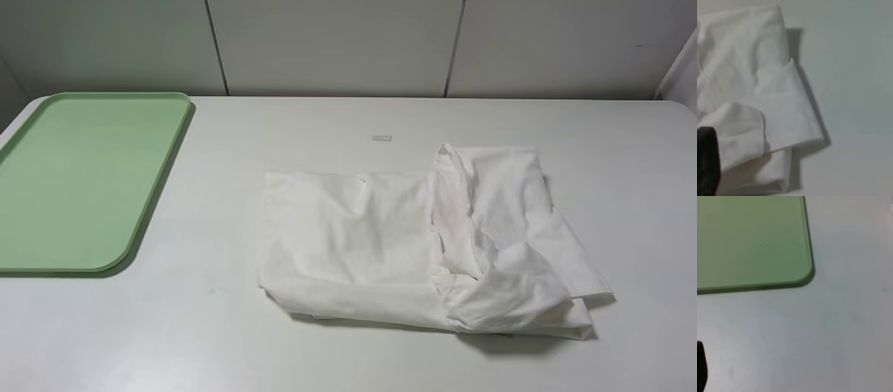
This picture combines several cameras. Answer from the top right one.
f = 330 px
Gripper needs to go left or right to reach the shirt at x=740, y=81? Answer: left
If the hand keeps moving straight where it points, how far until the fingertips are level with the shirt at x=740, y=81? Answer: about 0.315 m
